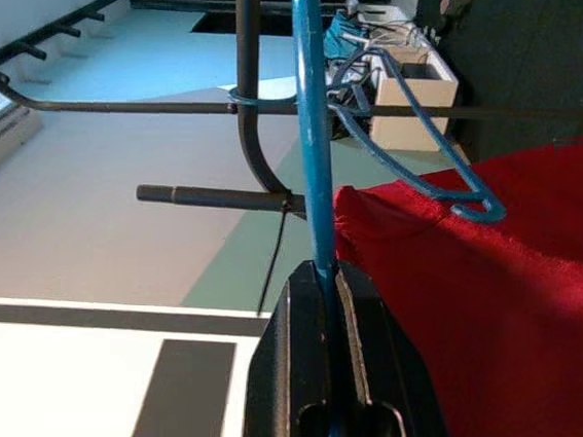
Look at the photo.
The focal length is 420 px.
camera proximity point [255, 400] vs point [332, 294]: point [255, 400]
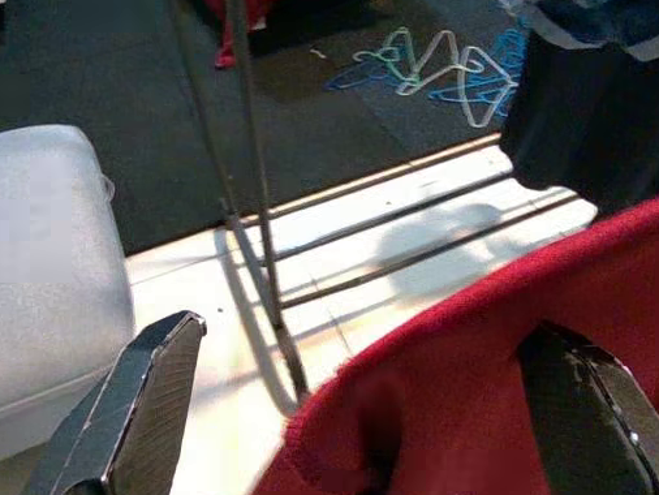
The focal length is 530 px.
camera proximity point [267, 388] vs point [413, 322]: point [413, 322]
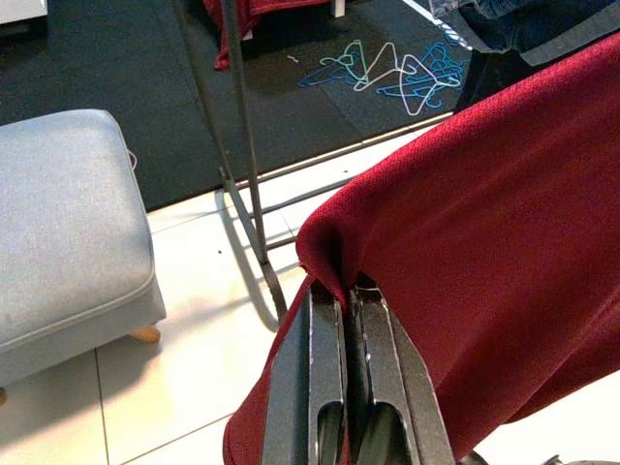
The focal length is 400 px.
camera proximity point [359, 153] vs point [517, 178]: point [517, 178]
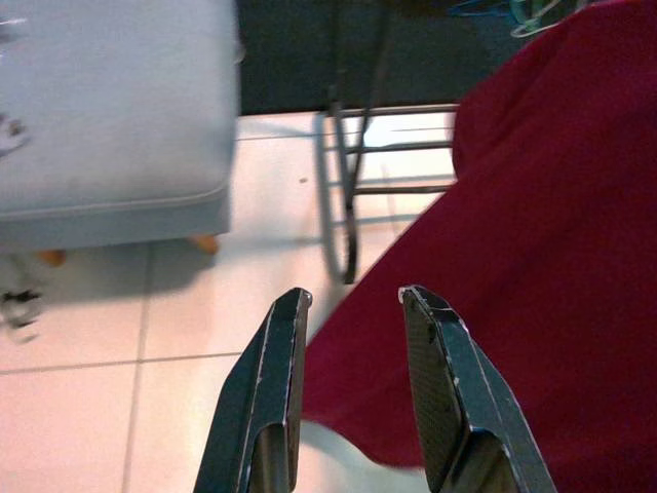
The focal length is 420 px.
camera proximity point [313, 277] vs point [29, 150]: point [29, 150]
